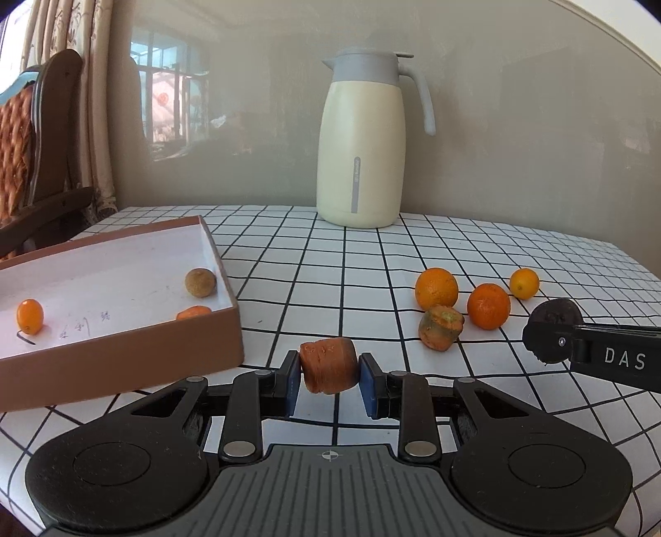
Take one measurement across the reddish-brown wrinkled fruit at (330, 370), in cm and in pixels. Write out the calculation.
Actual size ≈ 2.6 cm
Edge pixels: (324, 339), (335, 393)
Apparent size = sqrt((335 - 324)^2 + (393 - 339)^2) = 55 px
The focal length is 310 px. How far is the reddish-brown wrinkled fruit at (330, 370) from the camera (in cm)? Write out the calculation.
Distance from the camera = focal length * actual size / apparent size = 310 * 2.6 / 55 = 14.7 cm
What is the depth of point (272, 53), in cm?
43.6
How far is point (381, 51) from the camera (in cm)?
33.1
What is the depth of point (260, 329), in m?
0.233
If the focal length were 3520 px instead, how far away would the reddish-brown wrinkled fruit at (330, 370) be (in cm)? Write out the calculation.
Distance from the camera = focal length * actual size / apparent size = 3520 * 2.6 / 55 = 166.4 cm
